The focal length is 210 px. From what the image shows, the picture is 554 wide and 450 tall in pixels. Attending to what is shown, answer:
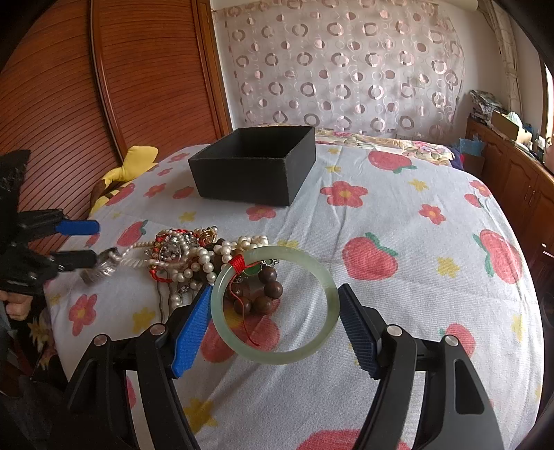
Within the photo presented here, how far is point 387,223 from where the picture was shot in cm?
19.0

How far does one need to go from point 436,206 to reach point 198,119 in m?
1.277

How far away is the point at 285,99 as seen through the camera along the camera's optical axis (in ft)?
5.920

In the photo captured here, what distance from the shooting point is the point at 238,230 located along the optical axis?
0.211 meters

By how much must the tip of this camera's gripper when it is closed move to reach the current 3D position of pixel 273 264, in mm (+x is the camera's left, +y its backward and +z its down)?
(3, -30, -13)

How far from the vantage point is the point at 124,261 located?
0.197 meters

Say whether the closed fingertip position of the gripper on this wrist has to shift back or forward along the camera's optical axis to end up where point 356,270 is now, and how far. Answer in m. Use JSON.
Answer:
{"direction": "forward", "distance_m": 0.028}

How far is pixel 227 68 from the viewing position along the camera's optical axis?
1.712m

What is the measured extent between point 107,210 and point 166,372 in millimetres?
386

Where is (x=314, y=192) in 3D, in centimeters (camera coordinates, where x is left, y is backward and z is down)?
(-4.5, -24.6, -4.9)

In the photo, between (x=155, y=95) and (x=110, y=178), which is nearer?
(x=110, y=178)

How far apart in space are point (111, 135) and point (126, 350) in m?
0.979

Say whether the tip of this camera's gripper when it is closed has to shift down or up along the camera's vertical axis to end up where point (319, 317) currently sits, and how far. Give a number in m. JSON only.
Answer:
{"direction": "down", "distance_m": 0.020}

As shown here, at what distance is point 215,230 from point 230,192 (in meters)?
0.057

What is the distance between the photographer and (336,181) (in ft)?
0.849

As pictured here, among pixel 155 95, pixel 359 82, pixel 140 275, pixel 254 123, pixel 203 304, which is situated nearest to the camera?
pixel 203 304

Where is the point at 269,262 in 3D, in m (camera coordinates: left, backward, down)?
(0.005, -0.161, 0.022)

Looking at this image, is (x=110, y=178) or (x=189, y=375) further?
(x=110, y=178)

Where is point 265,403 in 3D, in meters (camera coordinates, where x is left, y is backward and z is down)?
(0.006, -0.094, 0.097)

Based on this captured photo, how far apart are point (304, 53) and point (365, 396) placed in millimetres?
2189

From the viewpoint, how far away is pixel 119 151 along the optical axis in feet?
2.224

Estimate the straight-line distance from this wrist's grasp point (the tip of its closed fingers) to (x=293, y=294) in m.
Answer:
0.025

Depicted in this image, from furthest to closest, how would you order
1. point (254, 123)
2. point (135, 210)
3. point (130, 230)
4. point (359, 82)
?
1. point (254, 123)
2. point (359, 82)
3. point (135, 210)
4. point (130, 230)

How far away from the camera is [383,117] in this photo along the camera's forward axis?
157.8 cm

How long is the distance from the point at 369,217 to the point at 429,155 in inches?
42.37

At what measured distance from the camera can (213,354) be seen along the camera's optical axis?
0.120m

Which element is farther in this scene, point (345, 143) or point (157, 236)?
point (345, 143)
